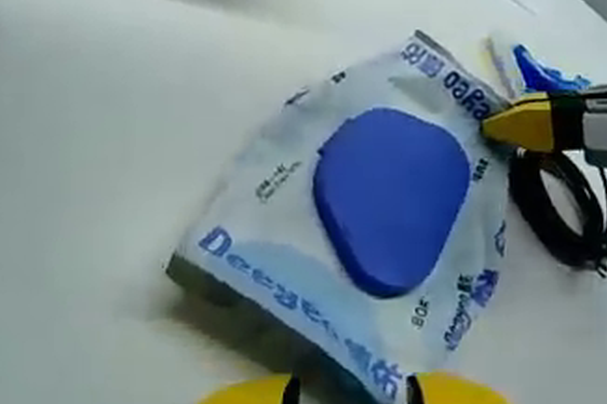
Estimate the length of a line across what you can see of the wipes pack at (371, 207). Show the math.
Real span ≈ 13.6 cm
Edge pixels: (260, 129), (492, 292)
Apparent span = √((492 - 260)² + (292 - 129)²) = 284 px
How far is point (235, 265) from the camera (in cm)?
12.8
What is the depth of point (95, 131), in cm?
13.8
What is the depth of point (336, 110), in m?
0.191
